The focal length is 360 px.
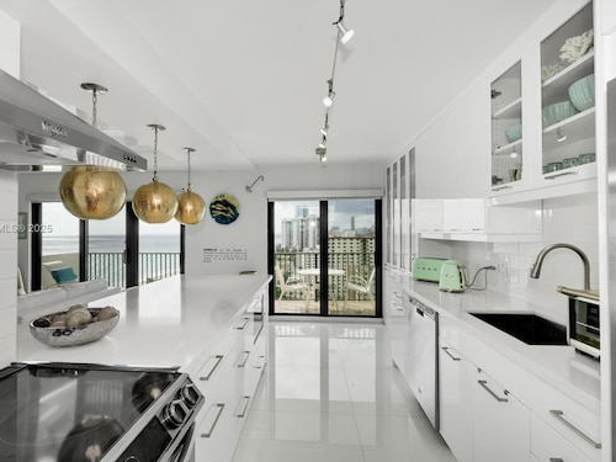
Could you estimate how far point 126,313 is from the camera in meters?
2.03

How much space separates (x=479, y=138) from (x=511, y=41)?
59 cm

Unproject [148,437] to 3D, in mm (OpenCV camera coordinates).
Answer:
(-420, 542, 921)

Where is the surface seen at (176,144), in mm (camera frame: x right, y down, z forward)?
(-1312, -858, 3496)

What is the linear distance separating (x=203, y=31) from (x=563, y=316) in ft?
8.42

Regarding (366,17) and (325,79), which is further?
(325,79)

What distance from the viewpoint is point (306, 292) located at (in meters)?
5.94

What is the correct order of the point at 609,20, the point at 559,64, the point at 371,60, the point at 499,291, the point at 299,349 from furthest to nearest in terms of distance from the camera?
the point at 299,349, the point at 499,291, the point at 371,60, the point at 559,64, the point at 609,20

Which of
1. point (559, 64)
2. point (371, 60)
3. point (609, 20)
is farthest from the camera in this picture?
point (371, 60)

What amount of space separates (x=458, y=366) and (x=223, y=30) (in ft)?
7.42

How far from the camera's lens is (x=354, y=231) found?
19.3 ft

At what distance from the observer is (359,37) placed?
202 cm

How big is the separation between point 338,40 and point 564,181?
1.33 m

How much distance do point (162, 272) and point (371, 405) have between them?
181 inches

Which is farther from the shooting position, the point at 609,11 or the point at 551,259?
the point at 551,259

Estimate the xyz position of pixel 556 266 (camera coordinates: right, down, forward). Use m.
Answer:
(1.49, 0.21, 2.26)

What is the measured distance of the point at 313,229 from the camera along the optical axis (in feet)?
19.3

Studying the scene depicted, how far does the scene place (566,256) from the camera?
85.4 inches

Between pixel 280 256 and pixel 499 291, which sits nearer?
pixel 499 291

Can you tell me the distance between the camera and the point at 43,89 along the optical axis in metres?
2.07

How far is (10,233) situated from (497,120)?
2.59 meters

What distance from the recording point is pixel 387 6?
1741 millimetres

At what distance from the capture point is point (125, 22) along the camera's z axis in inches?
70.0
